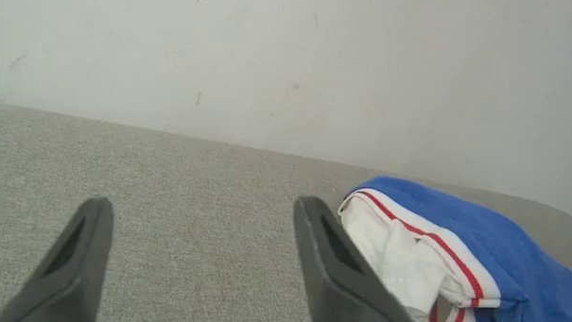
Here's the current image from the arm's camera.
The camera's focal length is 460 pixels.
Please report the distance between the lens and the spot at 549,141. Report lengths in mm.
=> approximately 802 mm
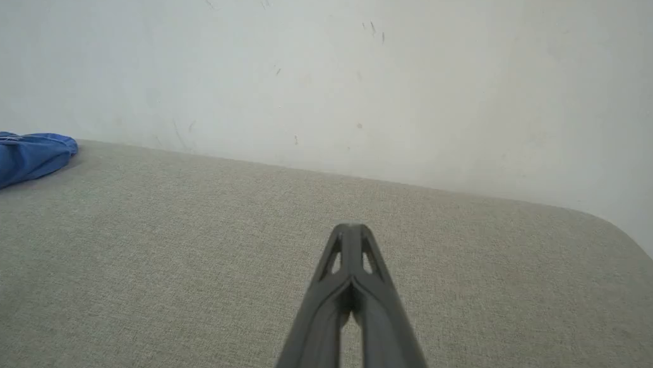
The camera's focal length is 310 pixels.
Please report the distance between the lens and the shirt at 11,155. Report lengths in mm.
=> approximately 430 mm
